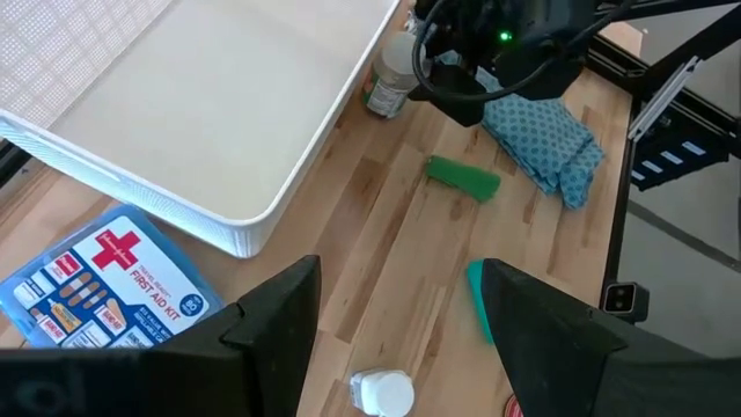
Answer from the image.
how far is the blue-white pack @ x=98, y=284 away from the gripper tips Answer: The gap is 0.355 meters.
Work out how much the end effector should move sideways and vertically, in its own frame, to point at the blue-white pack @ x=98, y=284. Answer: Move 0.264 meters to the left and 0.125 meters down.
